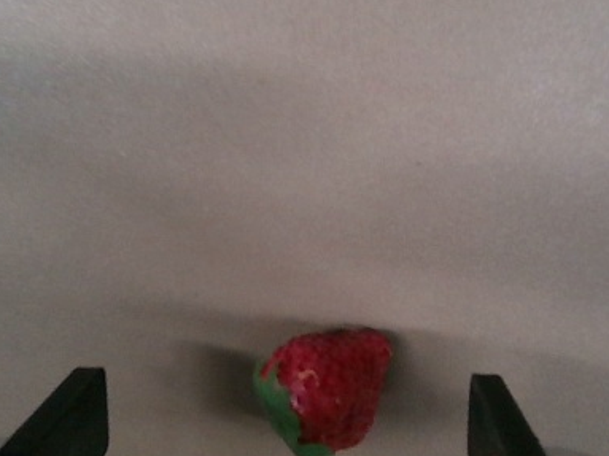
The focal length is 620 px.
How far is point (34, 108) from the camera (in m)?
0.167
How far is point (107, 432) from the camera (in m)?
0.151
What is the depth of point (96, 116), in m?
0.167
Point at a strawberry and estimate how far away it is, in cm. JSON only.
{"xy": [320, 382], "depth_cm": 15.0}
